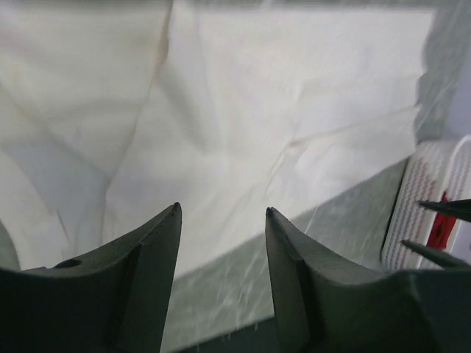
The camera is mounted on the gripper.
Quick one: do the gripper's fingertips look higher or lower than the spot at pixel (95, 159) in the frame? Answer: lower
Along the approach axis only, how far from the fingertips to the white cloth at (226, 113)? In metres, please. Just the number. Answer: 0.157
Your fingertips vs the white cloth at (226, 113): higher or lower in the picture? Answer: lower
